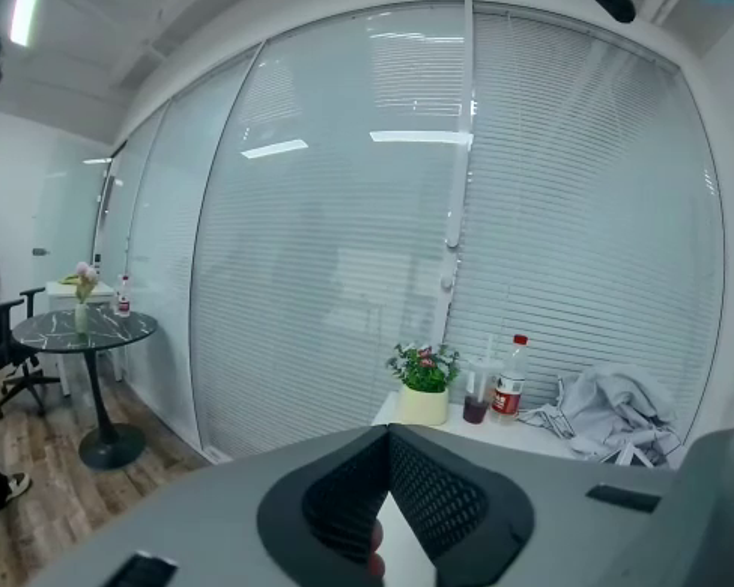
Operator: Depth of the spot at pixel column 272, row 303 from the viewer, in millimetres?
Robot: 771 mm
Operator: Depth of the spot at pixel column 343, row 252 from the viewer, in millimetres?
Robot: 678 mm
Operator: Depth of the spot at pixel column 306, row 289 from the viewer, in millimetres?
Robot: 723 mm
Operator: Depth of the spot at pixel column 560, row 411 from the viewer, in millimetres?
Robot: 377 mm
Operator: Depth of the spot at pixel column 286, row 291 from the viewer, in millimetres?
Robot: 750 mm
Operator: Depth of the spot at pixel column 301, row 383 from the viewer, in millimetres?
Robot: 731 mm
